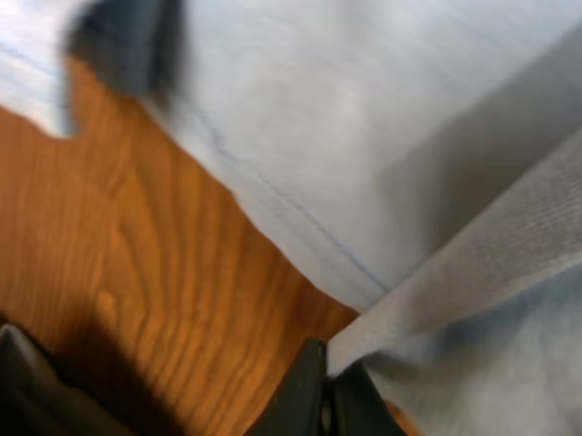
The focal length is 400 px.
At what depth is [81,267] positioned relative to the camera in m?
0.185

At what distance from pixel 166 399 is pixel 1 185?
125mm

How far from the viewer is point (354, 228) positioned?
0.349 feet

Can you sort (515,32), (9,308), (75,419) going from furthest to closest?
(9,308), (75,419), (515,32)

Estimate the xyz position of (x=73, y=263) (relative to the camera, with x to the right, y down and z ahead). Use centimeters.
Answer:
(-9.8, 2.1, 18.8)

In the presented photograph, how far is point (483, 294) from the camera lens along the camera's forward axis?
9.0cm

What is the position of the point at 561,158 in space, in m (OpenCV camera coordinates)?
(0.056, -0.012, 0.076)

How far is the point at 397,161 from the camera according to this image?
0.312 feet

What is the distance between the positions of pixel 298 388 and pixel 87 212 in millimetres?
135

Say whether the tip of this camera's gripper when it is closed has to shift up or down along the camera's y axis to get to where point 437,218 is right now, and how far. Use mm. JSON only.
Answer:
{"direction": "up", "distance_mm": 34}

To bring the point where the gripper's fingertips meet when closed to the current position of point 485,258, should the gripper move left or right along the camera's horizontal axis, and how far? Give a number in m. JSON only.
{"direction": "right", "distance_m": 0.037}

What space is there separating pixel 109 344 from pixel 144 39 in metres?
0.143

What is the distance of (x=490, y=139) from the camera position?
0.083m

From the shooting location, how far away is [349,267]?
0.111 meters

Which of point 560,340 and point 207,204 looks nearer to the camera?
point 560,340

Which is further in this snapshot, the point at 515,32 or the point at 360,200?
the point at 360,200

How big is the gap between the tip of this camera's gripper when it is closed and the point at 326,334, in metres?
0.032

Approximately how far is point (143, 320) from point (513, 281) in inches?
5.80

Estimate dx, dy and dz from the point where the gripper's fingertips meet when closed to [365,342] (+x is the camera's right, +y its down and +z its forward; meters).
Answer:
(0.013, 0.003, 0.019)

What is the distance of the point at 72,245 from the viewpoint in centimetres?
18.3

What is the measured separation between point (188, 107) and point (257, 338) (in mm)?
82

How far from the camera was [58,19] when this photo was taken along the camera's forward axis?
95mm

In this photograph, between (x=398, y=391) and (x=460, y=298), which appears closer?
(x=460, y=298)

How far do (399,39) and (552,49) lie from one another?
3.1 cm

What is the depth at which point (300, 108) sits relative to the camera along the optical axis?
10.4 cm

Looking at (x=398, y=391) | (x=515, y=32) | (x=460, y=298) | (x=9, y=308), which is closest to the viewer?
(x=515, y=32)

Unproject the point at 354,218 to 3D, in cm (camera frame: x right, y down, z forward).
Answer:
(1.7, 0.0, 10.6)
